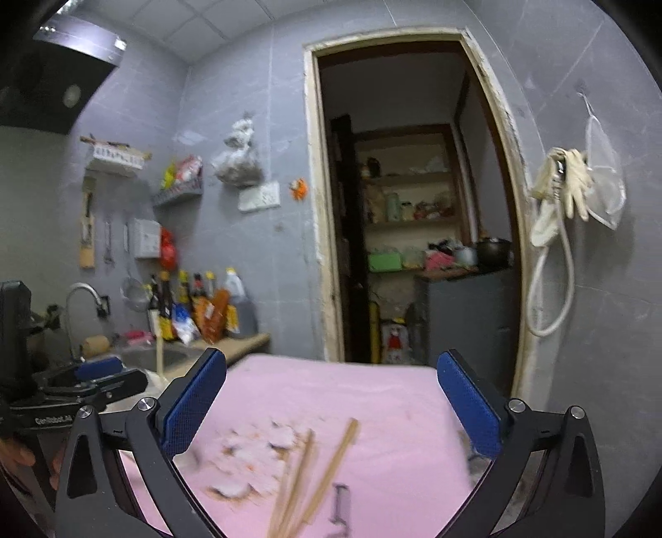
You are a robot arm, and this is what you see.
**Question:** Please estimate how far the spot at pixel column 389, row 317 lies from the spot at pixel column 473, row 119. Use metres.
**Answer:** 1.646 m

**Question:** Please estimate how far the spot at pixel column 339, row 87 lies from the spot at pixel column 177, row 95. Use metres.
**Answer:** 1.170 m

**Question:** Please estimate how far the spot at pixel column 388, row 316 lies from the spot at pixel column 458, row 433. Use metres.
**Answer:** 1.796 m

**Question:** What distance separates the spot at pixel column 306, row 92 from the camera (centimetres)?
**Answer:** 80.6 cm

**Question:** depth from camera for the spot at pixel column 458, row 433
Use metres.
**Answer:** 0.272 m

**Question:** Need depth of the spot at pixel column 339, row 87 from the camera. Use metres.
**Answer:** 1.538 m

